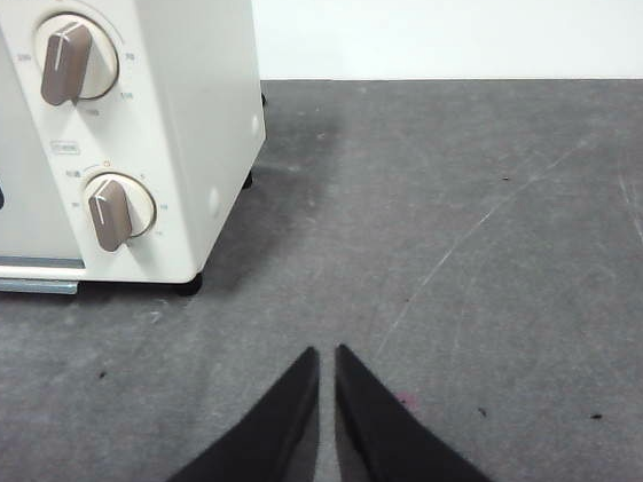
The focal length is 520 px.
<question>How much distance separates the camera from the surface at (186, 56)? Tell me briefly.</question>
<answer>262 mm or so.</answer>
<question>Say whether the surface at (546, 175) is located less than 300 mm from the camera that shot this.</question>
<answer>No.</answer>
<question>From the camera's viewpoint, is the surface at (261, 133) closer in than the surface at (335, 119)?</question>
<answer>Yes.</answer>
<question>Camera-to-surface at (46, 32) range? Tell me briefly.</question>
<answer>It's about 219 mm away.</answer>
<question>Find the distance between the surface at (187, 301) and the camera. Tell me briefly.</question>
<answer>Around 321 mm.</answer>
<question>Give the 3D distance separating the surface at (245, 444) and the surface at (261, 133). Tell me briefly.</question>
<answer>It comes to 374 mm.</answer>
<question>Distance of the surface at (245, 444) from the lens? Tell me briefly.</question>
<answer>The depth is 79 mm.</answer>
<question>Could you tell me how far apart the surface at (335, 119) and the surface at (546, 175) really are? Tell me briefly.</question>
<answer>Looks like 230 mm.</answer>
